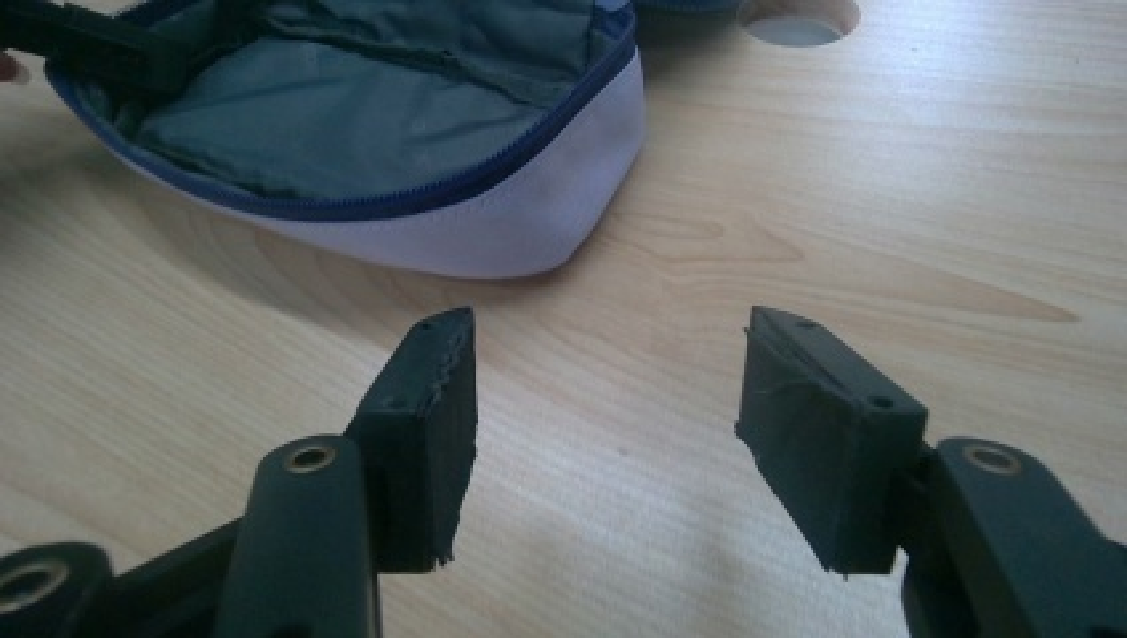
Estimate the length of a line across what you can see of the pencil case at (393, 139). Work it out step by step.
Real size: about 19.3 cm
Endpoints: (102, 139), (641, 139)
Apparent size = 641 - 102 = 539 px
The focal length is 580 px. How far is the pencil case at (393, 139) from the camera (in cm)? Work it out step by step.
Depth = focal length * real size / apparent size = 580 * 19.3 / 539 = 20.8 cm
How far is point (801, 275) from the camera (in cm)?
17.4
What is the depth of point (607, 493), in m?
0.145
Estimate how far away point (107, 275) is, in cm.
21.0
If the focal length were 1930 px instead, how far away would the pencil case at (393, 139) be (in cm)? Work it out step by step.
Depth = focal length * real size / apparent size = 1930 * 19.3 / 539 = 69.1 cm
